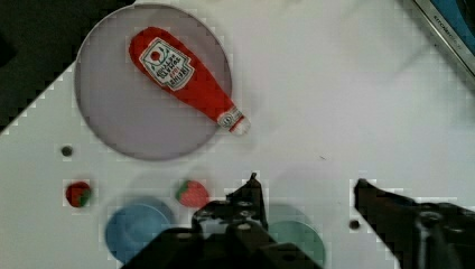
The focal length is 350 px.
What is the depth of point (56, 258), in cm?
54.9
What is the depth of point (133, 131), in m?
0.548
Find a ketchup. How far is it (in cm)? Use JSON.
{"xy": [184, 75], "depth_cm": 50.7}
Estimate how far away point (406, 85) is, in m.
0.558
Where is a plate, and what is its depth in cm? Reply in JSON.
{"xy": [118, 122], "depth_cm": 54.4}
